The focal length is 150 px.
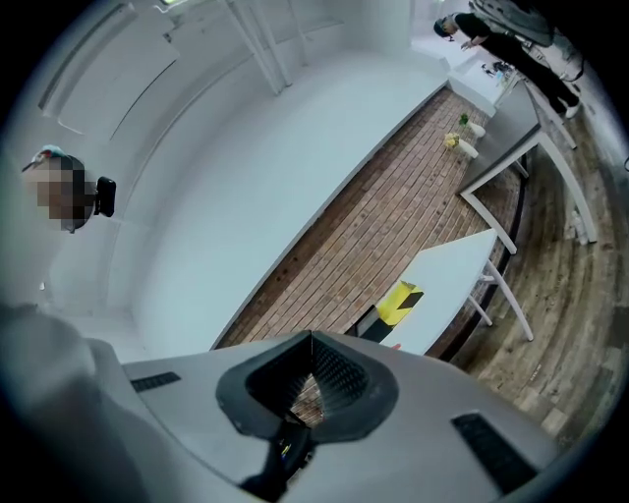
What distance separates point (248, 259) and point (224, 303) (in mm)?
383

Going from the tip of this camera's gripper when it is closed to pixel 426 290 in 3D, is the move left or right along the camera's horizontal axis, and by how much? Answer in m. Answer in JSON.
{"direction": "right", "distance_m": 0.451}

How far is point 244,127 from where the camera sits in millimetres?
1141

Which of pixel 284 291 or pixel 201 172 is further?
pixel 201 172

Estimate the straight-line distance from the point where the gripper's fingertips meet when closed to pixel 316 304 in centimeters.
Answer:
90.7

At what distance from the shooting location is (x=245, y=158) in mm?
1076

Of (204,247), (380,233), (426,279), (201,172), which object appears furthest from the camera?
(201,172)

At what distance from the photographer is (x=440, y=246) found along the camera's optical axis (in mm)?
619

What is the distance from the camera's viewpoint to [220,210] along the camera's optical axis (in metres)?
1.063

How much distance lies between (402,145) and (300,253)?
121.4 cm

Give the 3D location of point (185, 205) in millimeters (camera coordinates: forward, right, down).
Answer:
(1183, -1305, -508)

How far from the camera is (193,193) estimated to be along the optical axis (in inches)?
46.23

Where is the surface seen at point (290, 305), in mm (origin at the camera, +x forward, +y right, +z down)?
(1009, -168, 347)

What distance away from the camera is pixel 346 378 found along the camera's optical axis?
0.065m

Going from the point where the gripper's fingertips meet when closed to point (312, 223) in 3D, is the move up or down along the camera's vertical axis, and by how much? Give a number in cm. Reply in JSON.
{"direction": "up", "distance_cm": 26.5}

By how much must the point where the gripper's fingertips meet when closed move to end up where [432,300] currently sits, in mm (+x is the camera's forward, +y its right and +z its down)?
(313, 414, 99)

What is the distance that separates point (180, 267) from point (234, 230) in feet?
2.429

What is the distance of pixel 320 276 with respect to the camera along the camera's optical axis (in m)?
0.986

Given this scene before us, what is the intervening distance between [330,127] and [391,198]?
2.415 ft

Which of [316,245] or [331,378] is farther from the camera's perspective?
[316,245]

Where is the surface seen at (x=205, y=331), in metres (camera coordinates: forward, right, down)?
(0.992, -0.898, 0.628)

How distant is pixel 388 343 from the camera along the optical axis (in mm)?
470

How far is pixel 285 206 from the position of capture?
0.944 meters

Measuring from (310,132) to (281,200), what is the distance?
0.639 metres

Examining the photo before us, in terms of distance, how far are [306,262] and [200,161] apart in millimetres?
1605

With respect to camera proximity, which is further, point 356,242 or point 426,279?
point 356,242

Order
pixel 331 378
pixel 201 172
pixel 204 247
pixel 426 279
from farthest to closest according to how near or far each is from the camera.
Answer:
pixel 201 172 > pixel 204 247 > pixel 426 279 > pixel 331 378
